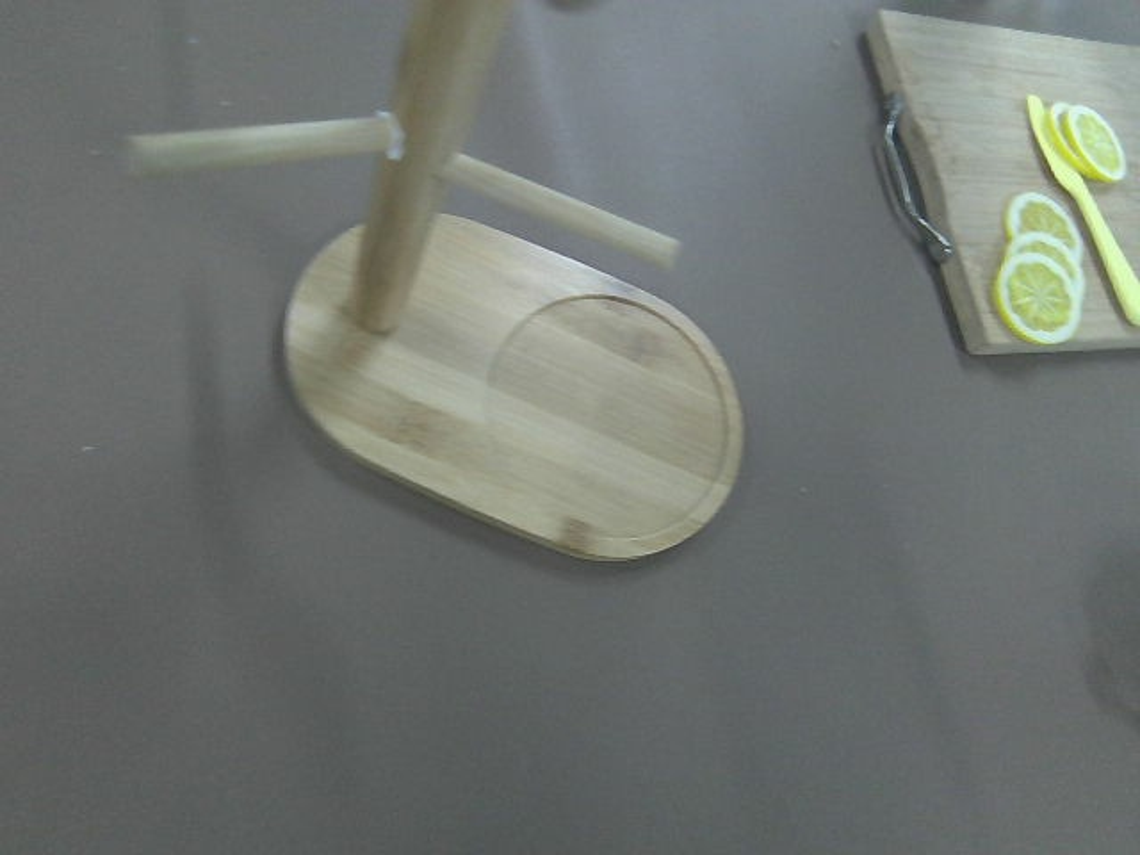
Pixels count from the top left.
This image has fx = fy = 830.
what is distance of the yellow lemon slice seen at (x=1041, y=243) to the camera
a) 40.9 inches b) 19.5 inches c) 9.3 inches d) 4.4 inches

b) 19.5 inches

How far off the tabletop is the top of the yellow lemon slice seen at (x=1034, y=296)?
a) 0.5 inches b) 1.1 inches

b) 1.1 inches

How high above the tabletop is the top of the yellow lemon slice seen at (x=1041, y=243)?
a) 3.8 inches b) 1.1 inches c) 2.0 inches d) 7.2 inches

b) 1.1 inches

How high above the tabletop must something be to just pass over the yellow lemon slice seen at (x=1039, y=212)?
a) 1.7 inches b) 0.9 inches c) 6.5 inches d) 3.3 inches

b) 0.9 inches

